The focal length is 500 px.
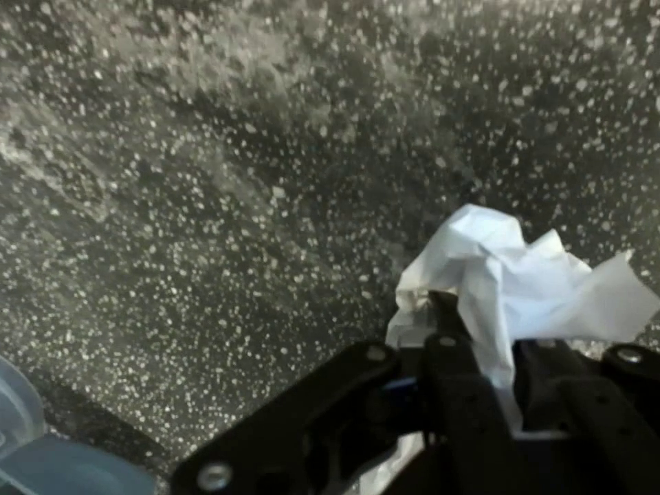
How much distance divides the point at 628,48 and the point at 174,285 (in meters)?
0.178

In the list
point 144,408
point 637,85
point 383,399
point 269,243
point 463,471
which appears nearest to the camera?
point 463,471

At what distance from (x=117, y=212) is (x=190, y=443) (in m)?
0.117

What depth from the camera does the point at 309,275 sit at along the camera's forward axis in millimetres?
190

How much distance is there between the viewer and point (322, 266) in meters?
0.187

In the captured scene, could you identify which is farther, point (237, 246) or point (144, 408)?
point (144, 408)

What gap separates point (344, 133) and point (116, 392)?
168 millimetres

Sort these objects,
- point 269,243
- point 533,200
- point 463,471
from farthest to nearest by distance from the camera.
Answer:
point 269,243 > point 533,200 > point 463,471

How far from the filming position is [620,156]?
0.474ft

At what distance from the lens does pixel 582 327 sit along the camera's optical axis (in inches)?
5.36

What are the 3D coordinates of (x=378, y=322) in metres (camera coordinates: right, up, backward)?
(0.019, -0.029, -0.191)

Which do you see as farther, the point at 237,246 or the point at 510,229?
the point at 237,246

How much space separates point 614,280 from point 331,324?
0.334 feet

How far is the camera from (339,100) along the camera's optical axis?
0.160 metres

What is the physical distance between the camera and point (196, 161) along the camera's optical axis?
0.599ft

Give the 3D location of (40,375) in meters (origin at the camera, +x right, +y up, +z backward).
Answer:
(-0.136, -0.060, -0.252)

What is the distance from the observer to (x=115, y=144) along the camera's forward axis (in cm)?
18.8

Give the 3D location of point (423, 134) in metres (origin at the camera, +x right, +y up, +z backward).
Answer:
(0.030, 0.036, -0.158)

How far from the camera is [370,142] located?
163 millimetres

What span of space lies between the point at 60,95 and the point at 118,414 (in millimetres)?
147

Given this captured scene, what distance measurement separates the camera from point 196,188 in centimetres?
18.7

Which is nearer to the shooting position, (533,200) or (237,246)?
(533,200)

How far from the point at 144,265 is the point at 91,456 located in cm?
8.5
